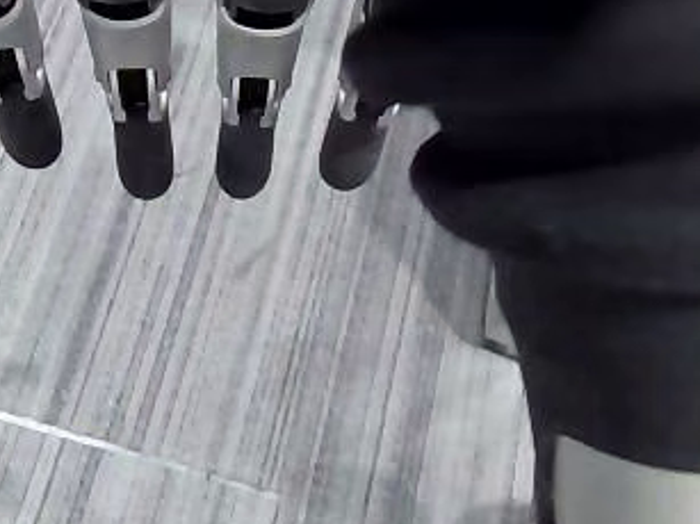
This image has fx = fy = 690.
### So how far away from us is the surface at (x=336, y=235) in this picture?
Depth: 0.638 m.

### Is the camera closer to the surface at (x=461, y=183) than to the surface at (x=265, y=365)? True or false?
True.

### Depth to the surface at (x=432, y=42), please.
Around 0.073 m.

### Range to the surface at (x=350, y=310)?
Depth: 0.617 m.

